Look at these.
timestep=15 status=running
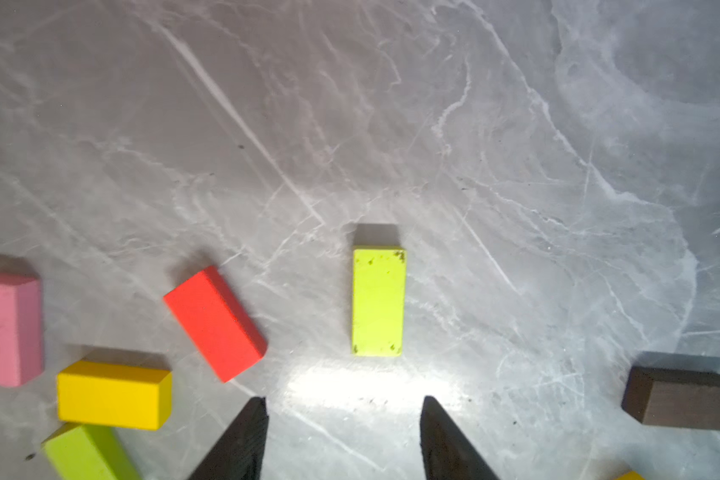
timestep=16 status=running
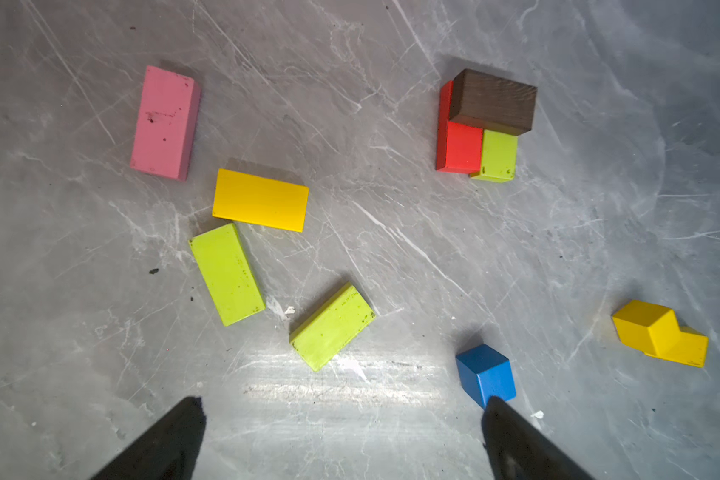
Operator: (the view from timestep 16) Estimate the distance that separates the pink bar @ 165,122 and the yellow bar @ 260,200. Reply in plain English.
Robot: Estimated: 72 millimeters.
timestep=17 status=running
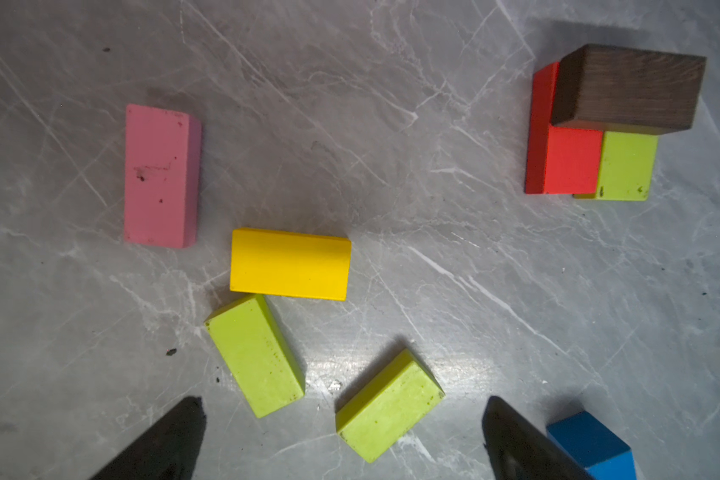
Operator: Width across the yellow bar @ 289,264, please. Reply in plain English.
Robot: Approximately 31 millimeters.
